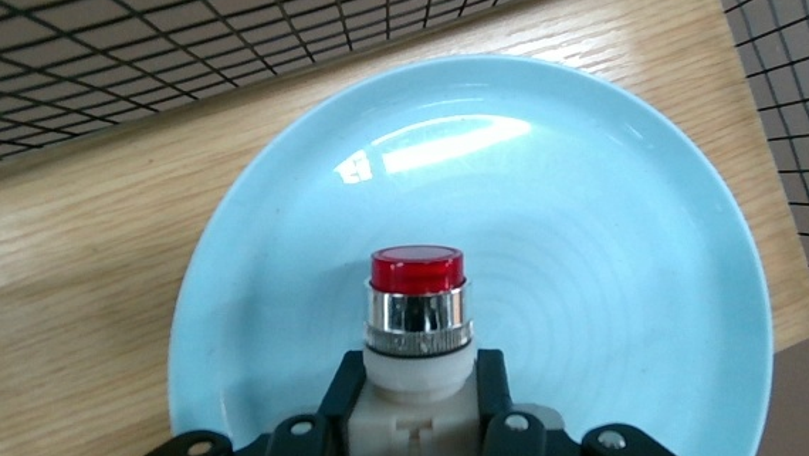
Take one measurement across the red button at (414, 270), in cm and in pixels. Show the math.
Real span ≈ 2.1 cm
Endpoints: (372, 270), (461, 270)
Span in pixels = 461 − 372 = 89 px
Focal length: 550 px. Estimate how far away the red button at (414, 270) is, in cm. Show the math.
Depth = focal length × real span ÷ span in pixels = 550 × 2.1 ÷ 89 = 13.0 cm
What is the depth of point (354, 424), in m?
0.122
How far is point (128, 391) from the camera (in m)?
0.172
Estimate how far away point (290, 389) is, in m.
0.174
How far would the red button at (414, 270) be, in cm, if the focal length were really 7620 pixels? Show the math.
Depth = focal length × real span ÷ span in pixels = 7620 × 2.1 ÷ 89 = 179.8 cm
